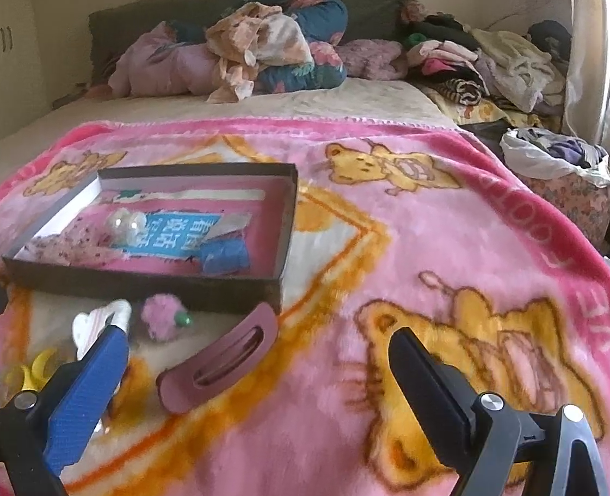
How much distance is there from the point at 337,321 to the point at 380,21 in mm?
1959

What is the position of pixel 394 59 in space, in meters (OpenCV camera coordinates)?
(0.482, -0.938, 1.459)

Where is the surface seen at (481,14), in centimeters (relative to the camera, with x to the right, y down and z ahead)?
(125.5, -151.4, 159.8)

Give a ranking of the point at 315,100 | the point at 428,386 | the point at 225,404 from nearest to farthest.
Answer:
the point at 428,386
the point at 225,404
the point at 315,100

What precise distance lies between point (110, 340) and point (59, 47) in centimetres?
309.2

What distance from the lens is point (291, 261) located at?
12.65 inches

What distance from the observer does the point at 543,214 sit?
345 mm

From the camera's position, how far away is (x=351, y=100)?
101.0 cm

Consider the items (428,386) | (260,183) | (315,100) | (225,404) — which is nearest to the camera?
(428,386)

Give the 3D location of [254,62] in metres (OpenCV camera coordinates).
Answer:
(-0.163, -0.672, 1.067)

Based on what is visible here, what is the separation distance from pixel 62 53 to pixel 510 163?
3.16 meters

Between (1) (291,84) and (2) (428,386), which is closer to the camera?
(2) (428,386)

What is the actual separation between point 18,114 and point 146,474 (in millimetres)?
2993

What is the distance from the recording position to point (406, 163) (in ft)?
1.74

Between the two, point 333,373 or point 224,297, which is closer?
point 333,373

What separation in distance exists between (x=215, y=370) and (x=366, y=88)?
4.171 ft

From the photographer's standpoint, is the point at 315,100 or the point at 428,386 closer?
the point at 428,386

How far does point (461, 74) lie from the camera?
4.216 ft

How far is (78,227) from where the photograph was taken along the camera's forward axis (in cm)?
30.9

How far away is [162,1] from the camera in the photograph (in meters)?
1.61

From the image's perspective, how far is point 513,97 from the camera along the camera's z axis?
1.24 metres

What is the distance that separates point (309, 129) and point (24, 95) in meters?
2.74

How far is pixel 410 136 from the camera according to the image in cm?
61.7
